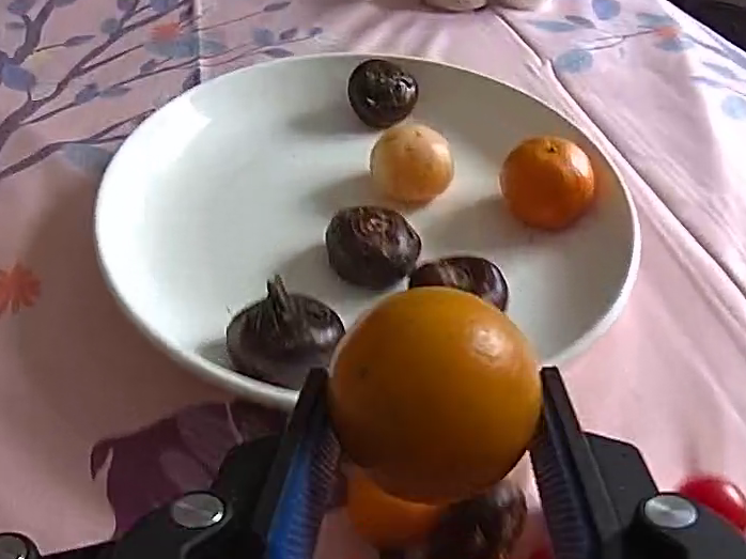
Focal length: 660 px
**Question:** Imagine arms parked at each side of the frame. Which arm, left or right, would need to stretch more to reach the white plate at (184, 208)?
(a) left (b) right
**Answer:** b

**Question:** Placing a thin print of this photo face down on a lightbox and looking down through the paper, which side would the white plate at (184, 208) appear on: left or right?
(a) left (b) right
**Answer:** b

